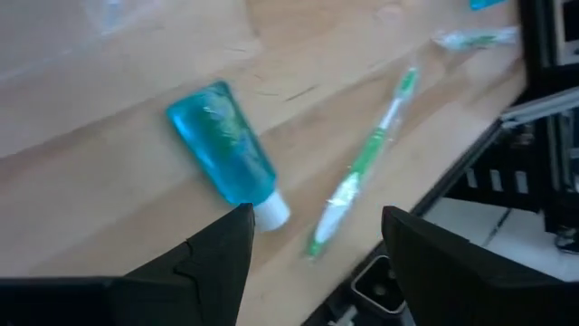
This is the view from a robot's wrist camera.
1. What's the depth to the teal tube at 223,146?
Approximately 15.6 centimetres.
2. Depth to the spot at 481,123, please.
Approximately 36.5 centimetres.
3. I'd like the distance from the camera to the spot at 243,37.
Approximately 17.9 centimetres.
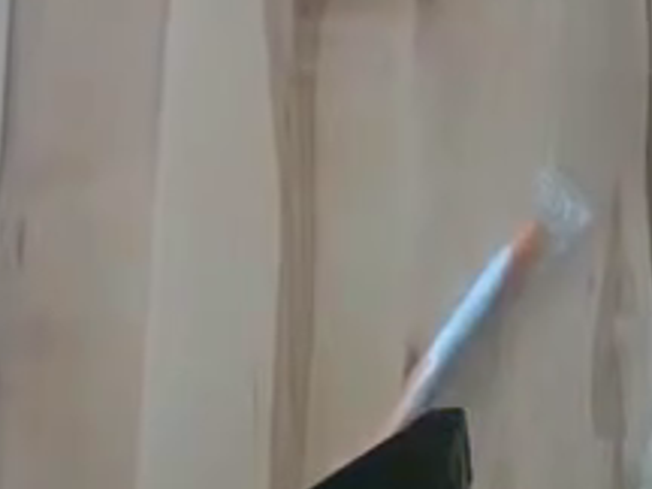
4. What's the depth to the spot at 267,212?
Approximately 35.9 centimetres.
5. Depth to the spot at 164,487, please.
Approximately 34.6 centimetres.
6. I'd like the distance from the camera to the spot at 541,28.
Approximately 35.3 centimetres.
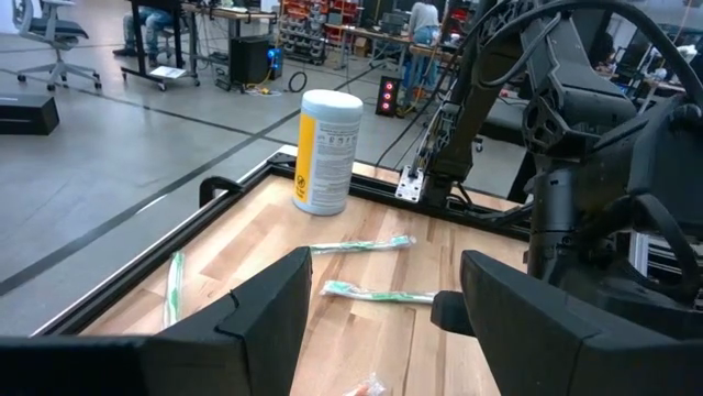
7. What's the depth to the canister at 328,151?
Approximately 61.7 centimetres.
8. Depth to the spot at 0,254, please.
Approximately 158.4 centimetres.
9. I'd like the distance from the camera to the spot at 555,256.
Approximately 24.7 centimetres.
